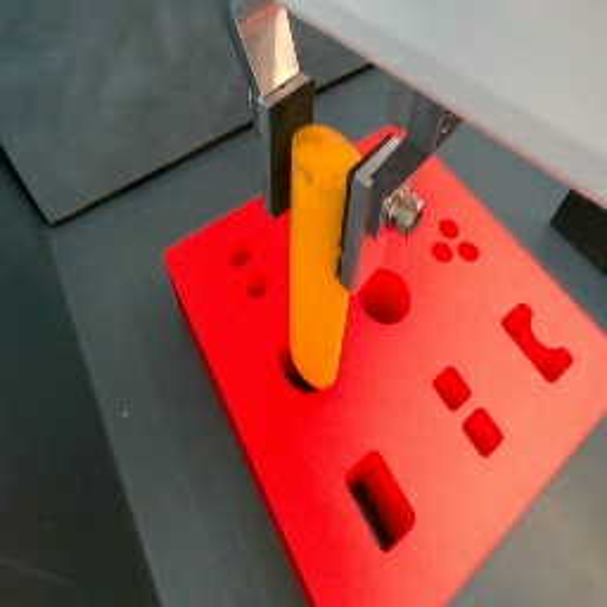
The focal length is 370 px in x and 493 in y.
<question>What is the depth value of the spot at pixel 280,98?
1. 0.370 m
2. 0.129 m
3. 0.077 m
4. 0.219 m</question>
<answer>2</answer>
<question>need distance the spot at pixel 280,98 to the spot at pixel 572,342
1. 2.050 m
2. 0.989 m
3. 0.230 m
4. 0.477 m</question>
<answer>3</answer>
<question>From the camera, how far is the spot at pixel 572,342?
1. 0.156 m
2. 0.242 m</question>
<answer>2</answer>
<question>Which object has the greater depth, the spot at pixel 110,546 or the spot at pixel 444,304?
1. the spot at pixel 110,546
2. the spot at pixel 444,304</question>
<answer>2</answer>
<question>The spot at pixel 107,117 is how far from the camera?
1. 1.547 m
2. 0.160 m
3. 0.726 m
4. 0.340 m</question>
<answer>4</answer>
